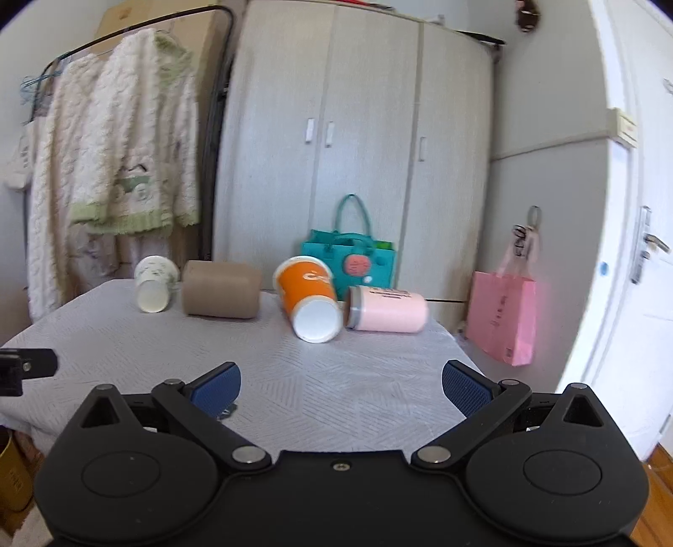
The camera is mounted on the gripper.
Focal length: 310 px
**How far is the surface at (187,126) to the surface at (334,258)?
1: 317mm
2: 70mm
3: 149mm
4: 675mm**
4

**Checking: how far is the surface at (227,349) from my camera right now?
1: 705mm
2: 328mm**
2

**So how far away from us is the surface at (160,101) in this picture?
1: 1616mm
2: 1052mm
3: 685mm
4: 2484mm**
3

**Kindly provide the distance between the surface at (254,258) and the surface at (227,349).
1: 1681mm
2: 817mm**
2

**What's the z-distance of the surface at (149,326) from the camera?
1: 78mm
2: 347mm
3: 165mm
4: 729mm**
2

**Am I right that the surface at (254,258) is closer to the camera than the surface at (334,258), or not?
1: Yes
2: No**
2

